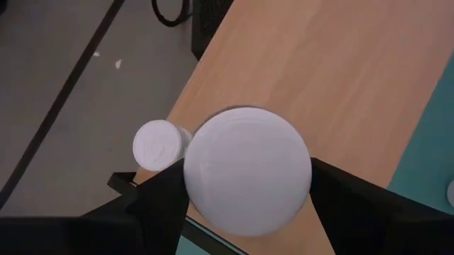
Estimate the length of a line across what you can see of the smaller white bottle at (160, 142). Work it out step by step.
True size ~ 3.1 cm
Edge pixels: (147, 169), (171, 122)
Size in pixels = sqrt((171 - 147)**2 + (169 - 122)**2) = 53 px
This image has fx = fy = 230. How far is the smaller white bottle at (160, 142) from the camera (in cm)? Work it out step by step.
Distance = focal length * true size / size in pixels = 230 * 3.1 / 53 = 13.5 cm
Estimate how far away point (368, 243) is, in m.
0.066
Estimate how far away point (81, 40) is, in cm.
145.5
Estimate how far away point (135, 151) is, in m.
0.139
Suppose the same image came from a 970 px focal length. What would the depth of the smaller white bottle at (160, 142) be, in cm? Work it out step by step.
Distance = focal length * true size / size in pixels = 970 * 3.1 / 53 = 56.7 cm
